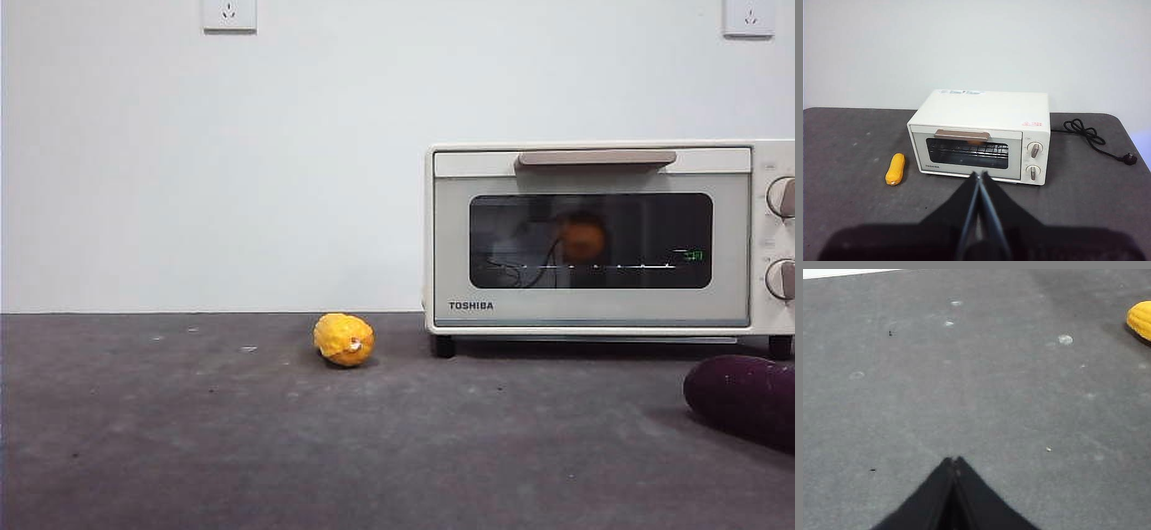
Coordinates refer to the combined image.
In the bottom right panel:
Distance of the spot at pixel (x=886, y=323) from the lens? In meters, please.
0.522 m.
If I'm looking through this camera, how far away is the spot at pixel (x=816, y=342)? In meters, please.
0.486 m.
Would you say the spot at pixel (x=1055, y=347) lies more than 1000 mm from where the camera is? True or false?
False.
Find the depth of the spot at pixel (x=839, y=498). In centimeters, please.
27.7 cm.
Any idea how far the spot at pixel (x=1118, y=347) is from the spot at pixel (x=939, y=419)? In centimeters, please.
21.3 cm.
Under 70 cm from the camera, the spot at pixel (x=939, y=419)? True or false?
True.
